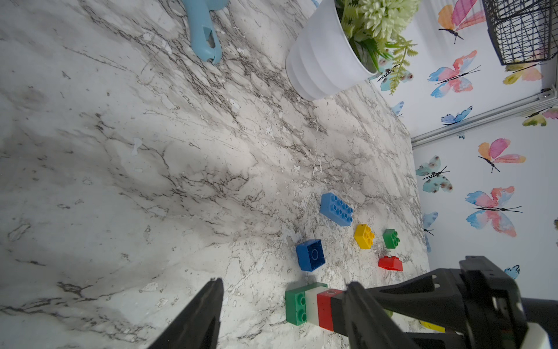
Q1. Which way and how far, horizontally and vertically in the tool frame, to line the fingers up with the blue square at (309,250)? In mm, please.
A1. Move the gripper 38 millimeters right and 117 millimeters down.

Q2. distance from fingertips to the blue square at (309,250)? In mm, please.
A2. About 184 millimeters straight-line.

